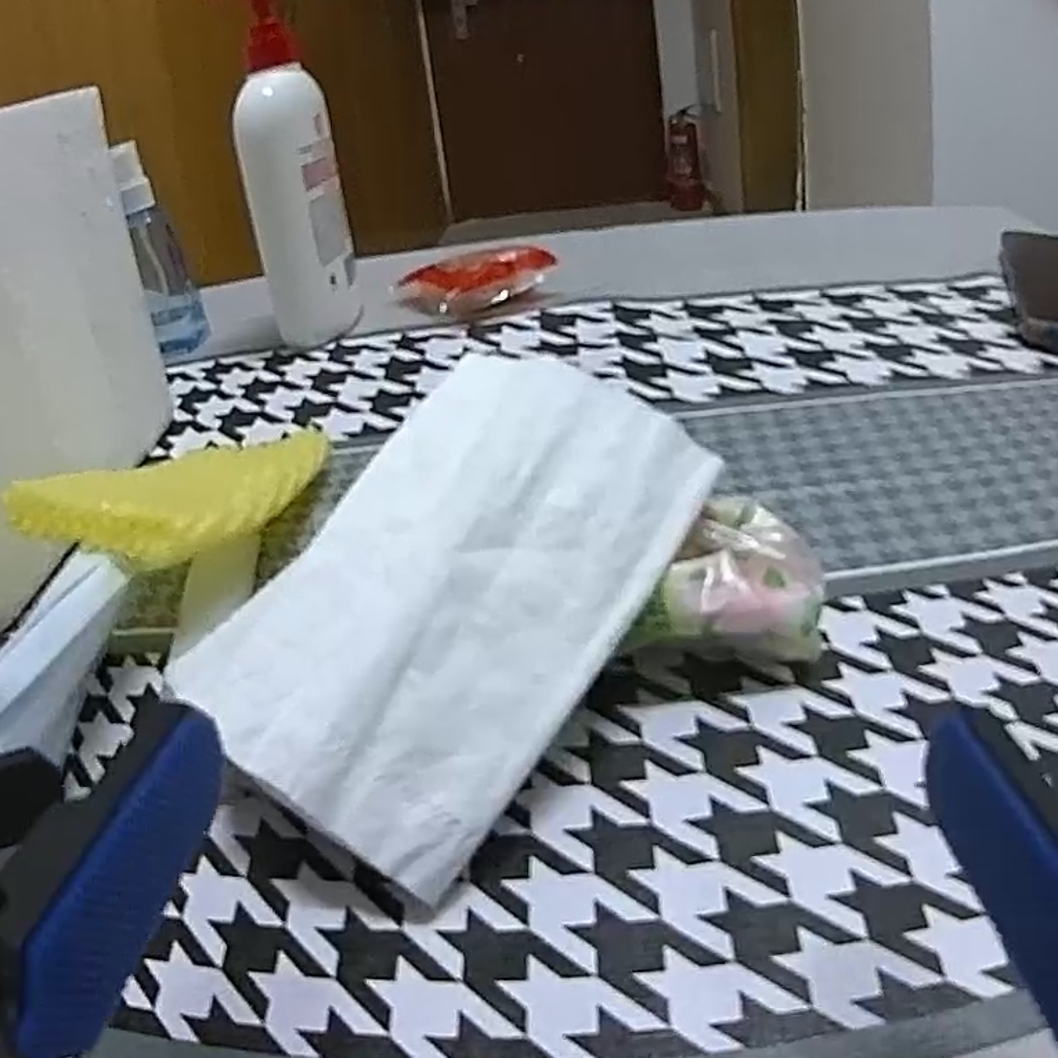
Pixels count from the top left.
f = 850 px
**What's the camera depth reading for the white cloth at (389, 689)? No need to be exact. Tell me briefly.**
Around 15 cm.

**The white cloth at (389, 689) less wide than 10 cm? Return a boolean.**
true

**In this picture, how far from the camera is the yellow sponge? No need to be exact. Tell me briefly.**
22 cm from the camera.

